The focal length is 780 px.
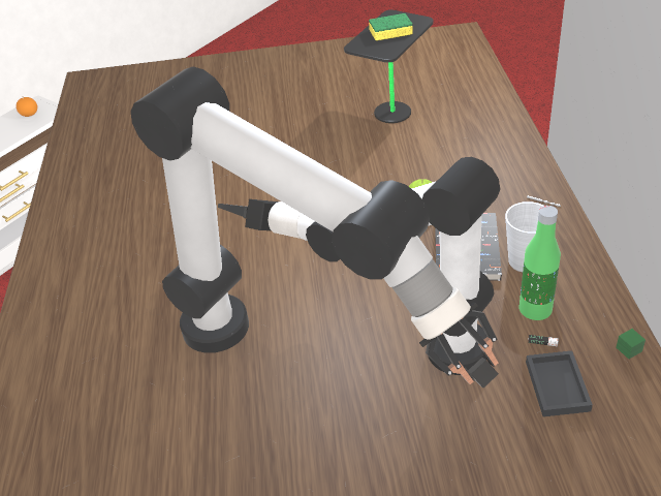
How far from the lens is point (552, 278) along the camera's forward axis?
1.328 metres

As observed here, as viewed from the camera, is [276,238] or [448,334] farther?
[276,238]

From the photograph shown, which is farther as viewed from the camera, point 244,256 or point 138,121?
point 244,256

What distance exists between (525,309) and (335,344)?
0.348m

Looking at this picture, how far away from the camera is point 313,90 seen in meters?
2.050

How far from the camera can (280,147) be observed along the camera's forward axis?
1053 millimetres

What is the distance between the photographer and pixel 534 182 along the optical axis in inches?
66.45

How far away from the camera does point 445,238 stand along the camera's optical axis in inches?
45.39

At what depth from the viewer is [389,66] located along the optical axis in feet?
6.052

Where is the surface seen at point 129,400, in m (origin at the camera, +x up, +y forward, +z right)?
(-0.260, 1.344, -0.342)

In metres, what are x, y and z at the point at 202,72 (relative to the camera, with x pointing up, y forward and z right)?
(0.244, 1.094, -0.178)

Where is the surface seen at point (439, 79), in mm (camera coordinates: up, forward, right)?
(445, 2042, 287)

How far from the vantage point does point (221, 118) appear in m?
1.064

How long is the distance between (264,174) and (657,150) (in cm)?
115.4

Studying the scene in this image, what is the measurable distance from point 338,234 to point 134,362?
0.571 m

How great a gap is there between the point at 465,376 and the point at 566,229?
62.4 cm

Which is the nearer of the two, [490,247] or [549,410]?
[549,410]

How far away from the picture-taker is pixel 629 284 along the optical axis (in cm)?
207.8

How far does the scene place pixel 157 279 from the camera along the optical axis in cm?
156.2

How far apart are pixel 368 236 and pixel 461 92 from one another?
3.622 feet

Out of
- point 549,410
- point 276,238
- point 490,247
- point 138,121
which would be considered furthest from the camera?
point 276,238

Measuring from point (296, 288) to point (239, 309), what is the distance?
132mm

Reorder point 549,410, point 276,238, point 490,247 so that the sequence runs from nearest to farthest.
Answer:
1. point 549,410
2. point 490,247
3. point 276,238
